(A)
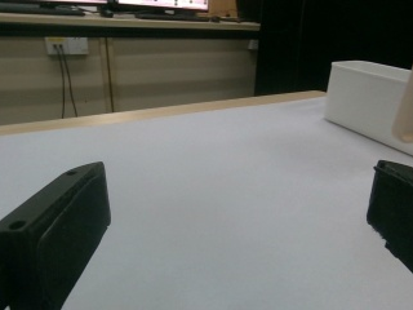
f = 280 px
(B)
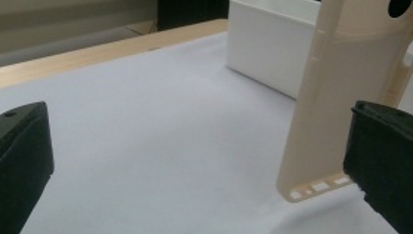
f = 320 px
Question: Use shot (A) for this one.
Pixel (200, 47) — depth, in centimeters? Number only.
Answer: 162.0

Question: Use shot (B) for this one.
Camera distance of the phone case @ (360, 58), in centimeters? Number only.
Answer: 19.7

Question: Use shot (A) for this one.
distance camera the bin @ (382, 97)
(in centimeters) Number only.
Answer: 38.6

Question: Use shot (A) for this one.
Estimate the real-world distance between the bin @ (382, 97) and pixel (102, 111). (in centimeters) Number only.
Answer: 136.5

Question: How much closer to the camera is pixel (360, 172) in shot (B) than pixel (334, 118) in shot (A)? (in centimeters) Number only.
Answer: 36.6

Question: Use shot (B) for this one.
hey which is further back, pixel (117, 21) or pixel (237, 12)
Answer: pixel (117, 21)

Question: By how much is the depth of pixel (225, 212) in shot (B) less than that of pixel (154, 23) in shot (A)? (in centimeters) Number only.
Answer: 83.1

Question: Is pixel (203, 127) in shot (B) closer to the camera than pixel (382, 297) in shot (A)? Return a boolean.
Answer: false

